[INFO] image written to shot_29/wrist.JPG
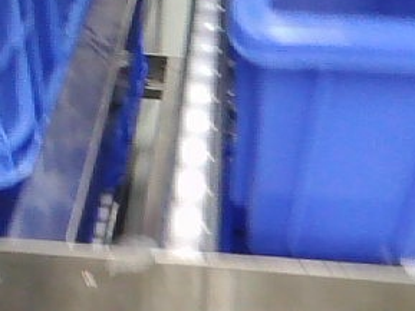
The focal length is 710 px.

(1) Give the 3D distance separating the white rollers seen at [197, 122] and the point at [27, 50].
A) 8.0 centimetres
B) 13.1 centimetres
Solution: B
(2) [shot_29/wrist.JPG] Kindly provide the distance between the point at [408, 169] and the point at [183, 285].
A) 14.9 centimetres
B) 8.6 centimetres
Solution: A
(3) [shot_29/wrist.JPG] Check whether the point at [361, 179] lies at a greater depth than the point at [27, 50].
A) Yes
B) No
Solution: B
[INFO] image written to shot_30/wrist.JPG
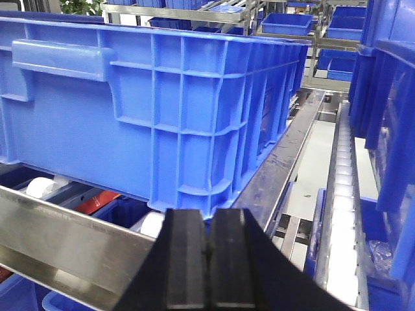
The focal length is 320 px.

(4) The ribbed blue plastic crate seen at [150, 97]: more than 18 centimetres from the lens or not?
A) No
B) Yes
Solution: B
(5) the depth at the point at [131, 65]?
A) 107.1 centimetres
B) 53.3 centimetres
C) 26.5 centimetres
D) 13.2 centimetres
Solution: C
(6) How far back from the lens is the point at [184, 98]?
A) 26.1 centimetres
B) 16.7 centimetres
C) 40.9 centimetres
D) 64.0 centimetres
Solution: A
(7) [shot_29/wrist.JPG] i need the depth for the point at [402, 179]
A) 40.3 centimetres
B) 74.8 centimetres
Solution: A
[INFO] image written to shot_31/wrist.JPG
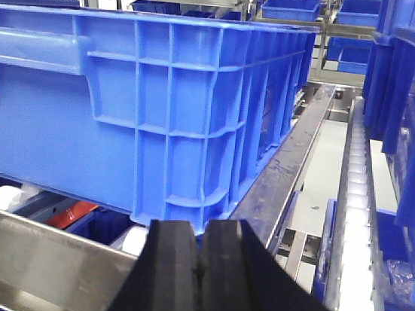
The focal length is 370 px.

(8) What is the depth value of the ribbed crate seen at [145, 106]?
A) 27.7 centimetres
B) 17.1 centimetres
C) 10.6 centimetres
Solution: A
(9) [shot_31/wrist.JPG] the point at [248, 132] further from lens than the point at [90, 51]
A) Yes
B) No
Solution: A
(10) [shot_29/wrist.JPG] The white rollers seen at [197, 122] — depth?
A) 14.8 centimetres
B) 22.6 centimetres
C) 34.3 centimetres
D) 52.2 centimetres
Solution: D
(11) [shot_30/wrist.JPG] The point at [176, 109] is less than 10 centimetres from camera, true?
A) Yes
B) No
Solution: B
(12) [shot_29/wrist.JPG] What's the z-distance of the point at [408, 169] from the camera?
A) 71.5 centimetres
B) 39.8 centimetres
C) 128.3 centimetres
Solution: B
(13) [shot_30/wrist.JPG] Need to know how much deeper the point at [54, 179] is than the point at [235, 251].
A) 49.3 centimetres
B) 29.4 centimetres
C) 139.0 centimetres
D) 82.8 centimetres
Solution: B
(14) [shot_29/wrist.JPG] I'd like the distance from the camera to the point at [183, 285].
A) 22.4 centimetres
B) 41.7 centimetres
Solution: B
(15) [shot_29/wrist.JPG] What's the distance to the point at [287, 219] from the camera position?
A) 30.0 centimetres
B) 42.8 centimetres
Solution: B
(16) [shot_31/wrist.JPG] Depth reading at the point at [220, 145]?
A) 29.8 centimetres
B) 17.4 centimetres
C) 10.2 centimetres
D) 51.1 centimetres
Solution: A
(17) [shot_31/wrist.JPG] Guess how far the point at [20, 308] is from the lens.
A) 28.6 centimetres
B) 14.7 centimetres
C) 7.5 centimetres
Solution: A
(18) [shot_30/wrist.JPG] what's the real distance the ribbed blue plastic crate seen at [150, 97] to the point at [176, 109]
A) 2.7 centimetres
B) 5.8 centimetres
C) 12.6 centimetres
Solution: A
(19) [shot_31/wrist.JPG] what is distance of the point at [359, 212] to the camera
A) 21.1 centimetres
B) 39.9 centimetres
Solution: B
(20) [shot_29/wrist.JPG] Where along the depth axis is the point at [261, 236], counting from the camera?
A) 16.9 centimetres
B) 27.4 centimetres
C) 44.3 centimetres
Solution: C
